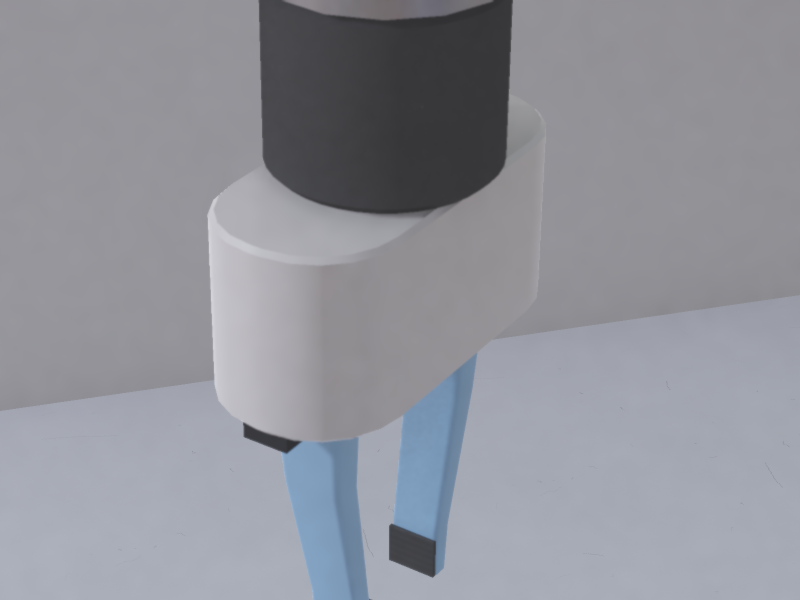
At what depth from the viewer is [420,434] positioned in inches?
26.49

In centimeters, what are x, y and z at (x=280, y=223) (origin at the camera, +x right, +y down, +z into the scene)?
(-3.3, -2.1, 56.4)

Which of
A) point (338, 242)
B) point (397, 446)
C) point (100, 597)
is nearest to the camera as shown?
point (338, 242)

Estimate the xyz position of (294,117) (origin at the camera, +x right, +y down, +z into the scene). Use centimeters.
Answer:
(-2.9, -5.0, 56.3)

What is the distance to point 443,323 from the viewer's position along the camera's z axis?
59.3 centimetres

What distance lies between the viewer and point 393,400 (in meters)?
0.581

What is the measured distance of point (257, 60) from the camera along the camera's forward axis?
109.2cm

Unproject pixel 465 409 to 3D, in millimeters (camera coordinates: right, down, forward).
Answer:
(21, 36, 669)

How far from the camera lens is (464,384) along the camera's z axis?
2.170ft

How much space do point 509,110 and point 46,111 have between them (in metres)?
0.495

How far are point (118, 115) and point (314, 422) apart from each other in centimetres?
54.2

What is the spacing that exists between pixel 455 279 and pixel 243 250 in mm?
70

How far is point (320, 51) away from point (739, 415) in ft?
2.114

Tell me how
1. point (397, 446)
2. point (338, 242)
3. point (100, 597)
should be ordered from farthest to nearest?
1. point (397, 446)
2. point (100, 597)
3. point (338, 242)

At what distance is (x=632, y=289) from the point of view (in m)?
1.228

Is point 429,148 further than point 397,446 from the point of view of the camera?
No

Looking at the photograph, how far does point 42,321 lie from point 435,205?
0.597 m

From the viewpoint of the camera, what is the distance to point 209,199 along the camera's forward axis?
44.17 inches

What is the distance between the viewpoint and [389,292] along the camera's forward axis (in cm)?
56.2

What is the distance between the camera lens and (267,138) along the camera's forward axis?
0.580 meters

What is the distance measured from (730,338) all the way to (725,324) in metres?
0.017

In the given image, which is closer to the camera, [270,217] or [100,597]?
[270,217]
